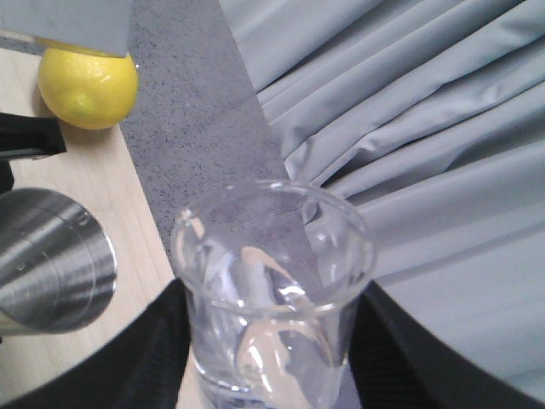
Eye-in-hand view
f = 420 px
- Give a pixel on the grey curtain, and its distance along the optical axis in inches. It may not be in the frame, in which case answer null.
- x=409, y=128, 21.7 inches
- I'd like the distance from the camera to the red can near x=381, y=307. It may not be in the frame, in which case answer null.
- null
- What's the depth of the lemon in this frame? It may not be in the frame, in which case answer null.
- 10.9 inches.
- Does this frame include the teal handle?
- No.
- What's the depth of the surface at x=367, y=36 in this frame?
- 23.3 inches.
